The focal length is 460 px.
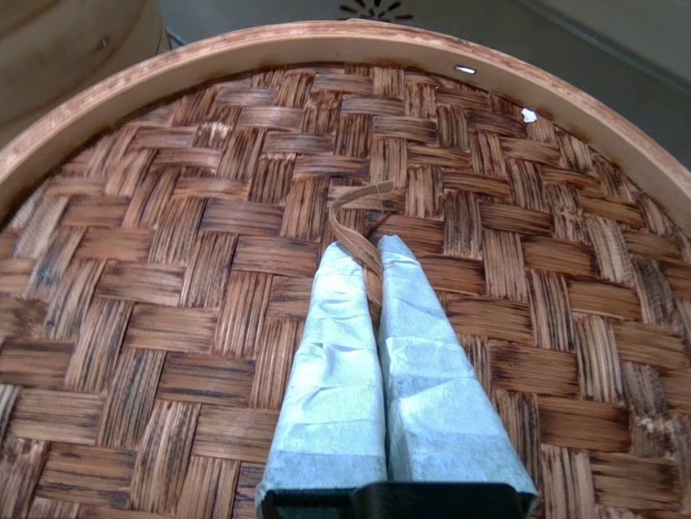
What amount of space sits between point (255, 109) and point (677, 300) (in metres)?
0.162

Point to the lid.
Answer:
[152, 289]

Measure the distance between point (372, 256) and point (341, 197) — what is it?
3.1cm

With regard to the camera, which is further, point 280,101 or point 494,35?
point 494,35

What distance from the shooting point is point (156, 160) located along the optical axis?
16.7 cm

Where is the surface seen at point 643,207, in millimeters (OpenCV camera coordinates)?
(108, -19, 172)

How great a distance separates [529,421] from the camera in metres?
0.132

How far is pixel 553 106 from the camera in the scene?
0.186 meters

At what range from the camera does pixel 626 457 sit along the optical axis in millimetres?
129

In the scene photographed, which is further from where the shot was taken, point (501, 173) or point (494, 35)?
point (494, 35)

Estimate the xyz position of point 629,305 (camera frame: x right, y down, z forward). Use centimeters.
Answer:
(9.0, 1.5, 15.2)

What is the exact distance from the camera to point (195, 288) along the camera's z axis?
14.4 centimetres

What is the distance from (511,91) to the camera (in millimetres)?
192

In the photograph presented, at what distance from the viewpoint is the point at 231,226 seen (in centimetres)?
15.5

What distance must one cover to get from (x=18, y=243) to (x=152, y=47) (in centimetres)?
22.8

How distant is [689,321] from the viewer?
0.151 metres

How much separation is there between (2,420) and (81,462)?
0.087ft

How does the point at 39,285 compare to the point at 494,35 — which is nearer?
the point at 39,285
